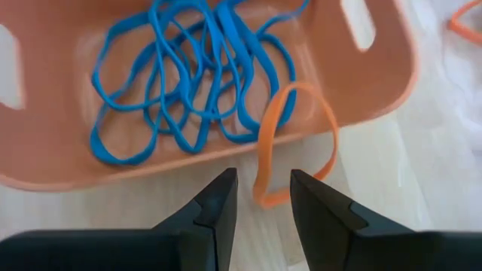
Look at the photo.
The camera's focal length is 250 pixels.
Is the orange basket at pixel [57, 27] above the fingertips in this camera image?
yes
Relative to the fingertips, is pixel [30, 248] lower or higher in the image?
lower
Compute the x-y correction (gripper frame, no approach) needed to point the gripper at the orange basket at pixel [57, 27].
left: 10.3 cm and up: 6.4 cm
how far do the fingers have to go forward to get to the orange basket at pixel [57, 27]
3.6 cm
